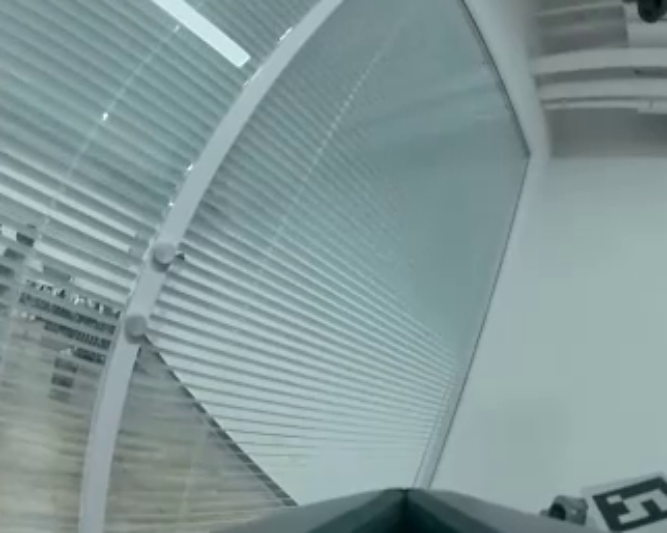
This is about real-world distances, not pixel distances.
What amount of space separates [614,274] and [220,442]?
3.775 feet

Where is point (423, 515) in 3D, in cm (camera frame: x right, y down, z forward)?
(2.4, 7.3, 7.1)

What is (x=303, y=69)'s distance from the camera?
0.481 metres

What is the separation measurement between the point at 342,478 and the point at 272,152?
0.576 m

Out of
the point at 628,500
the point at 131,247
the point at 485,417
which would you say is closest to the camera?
the point at 628,500

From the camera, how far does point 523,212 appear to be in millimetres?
1033

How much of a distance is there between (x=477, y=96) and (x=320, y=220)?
26.51 inches

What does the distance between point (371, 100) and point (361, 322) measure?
41.2 centimetres

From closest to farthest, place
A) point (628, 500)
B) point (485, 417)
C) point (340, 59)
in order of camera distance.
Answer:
point (628, 500) < point (340, 59) < point (485, 417)

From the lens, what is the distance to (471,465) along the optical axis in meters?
0.696

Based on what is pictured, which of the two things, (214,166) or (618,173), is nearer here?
(214,166)

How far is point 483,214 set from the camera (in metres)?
0.853

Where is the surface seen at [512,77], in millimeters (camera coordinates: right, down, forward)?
(577, -698, 946)

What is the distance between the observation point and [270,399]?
1.439ft

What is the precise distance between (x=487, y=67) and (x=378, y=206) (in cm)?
70.2

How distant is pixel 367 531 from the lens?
0.220ft

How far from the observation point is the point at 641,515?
6.8 centimetres

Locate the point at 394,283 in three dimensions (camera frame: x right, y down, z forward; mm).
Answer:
(121, 31, 621)

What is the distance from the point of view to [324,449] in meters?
0.497

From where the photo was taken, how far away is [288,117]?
0.472m

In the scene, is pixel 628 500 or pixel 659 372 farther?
pixel 659 372

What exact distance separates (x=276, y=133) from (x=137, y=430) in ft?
1.387

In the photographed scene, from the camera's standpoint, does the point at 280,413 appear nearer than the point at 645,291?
Yes
